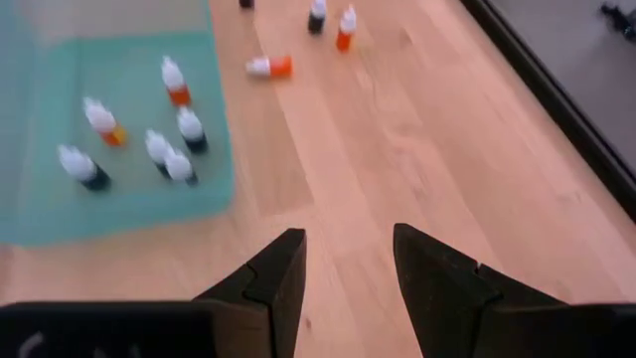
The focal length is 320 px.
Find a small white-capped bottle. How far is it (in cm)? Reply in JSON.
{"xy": [80, 167], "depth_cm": 24.0}
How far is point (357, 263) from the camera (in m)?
0.263
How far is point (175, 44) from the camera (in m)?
0.360
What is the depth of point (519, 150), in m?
0.339
